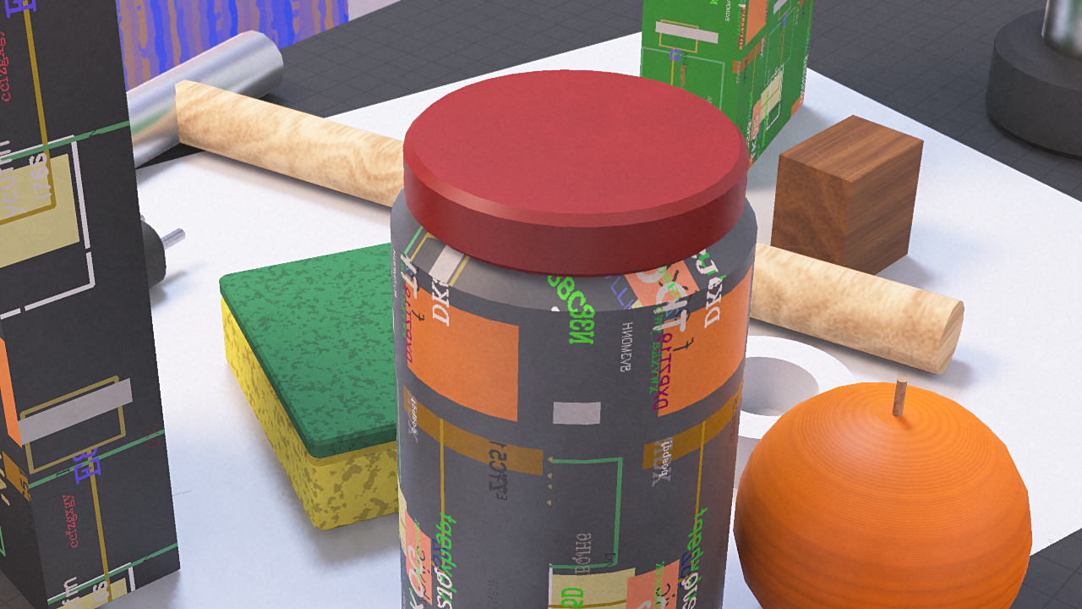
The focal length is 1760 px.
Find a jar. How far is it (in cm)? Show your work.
Position in the image: (569, 343)
Edge pixels: (394, 339), (746, 339)
Apparent span = 746 - 394 = 352 px
Physical span ≈ 7.9 cm
Depth = focal length * physical span / apparent span = 1760 * 7.9 / 352 = 39.5 cm
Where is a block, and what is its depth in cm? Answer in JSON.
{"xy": [848, 195], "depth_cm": 58.8}
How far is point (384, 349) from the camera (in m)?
0.517
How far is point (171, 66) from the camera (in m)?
1.880
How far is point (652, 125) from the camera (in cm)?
39.1
